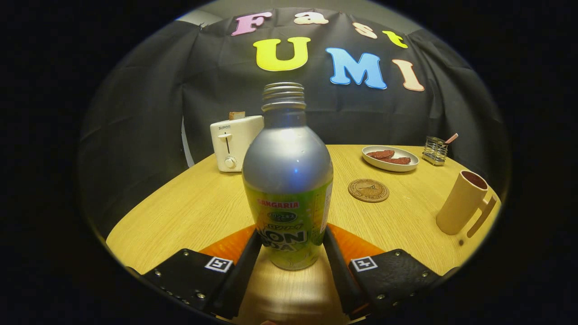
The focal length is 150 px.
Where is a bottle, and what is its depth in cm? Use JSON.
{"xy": [287, 166], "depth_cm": 8.0}
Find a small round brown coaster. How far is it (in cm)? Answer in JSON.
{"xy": [368, 190], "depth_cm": 26.9}
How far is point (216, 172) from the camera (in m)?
0.41
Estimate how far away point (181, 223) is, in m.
0.20
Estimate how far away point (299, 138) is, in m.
0.09
